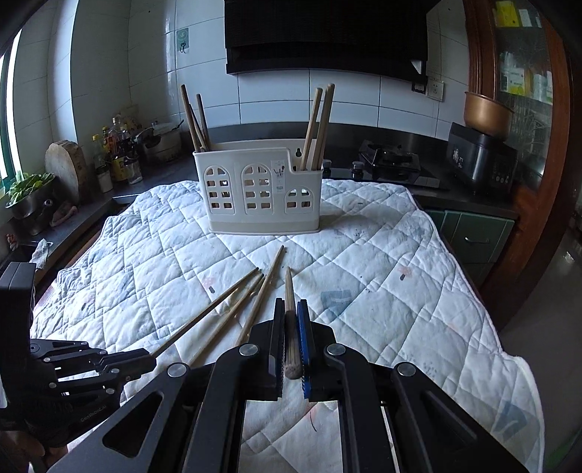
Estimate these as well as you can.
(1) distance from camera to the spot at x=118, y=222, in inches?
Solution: ~16 in.
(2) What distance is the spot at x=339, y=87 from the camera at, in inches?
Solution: ~34 in.
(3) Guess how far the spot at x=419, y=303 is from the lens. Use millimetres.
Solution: ~248 mm.
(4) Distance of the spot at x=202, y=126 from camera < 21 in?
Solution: Yes.
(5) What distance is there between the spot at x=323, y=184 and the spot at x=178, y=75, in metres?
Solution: ~0.99 m.
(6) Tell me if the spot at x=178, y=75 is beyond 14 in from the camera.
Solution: Yes.
